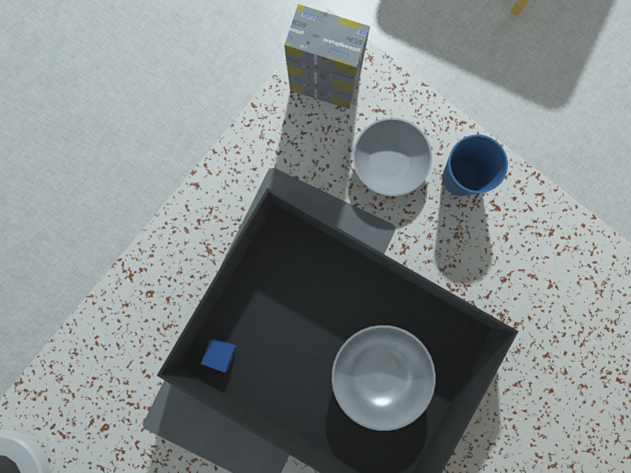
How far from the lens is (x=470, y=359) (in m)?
0.99

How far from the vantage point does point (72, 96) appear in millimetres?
1692

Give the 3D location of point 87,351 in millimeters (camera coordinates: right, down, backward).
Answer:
(-355, 180, -997)

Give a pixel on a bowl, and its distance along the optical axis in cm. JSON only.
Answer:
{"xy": [383, 378], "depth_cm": 98.6}

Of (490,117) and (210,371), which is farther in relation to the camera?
(490,117)

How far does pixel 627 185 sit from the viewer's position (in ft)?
5.47

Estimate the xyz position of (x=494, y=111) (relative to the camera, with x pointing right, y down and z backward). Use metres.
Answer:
(0.472, -0.329, -1.687)

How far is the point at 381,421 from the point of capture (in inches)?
37.24

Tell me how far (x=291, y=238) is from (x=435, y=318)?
257 millimetres

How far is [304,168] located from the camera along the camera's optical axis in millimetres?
1024

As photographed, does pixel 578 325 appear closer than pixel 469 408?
No

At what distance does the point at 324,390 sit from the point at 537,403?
329 millimetres

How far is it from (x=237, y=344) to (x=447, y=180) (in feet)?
1.34

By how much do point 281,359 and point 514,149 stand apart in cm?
98.6

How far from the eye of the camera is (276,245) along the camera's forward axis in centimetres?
100.9

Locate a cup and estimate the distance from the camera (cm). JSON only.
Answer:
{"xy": [475, 165], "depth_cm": 101.4}

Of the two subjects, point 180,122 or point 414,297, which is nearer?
point 414,297

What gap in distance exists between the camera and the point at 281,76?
1.04 m

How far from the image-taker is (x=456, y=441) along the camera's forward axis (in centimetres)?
86.7
